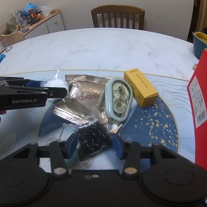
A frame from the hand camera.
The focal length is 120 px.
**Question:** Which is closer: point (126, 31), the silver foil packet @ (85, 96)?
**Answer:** The silver foil packet @ (85, 96)

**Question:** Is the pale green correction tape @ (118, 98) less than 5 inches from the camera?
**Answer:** No

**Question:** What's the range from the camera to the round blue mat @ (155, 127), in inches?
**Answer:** 7.3 inches

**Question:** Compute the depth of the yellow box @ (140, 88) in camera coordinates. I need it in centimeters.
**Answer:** 19.2 centimeters

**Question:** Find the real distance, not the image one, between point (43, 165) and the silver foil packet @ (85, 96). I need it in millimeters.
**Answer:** 133 millimeters

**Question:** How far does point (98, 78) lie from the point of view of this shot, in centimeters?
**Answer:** 22.7 centimeters

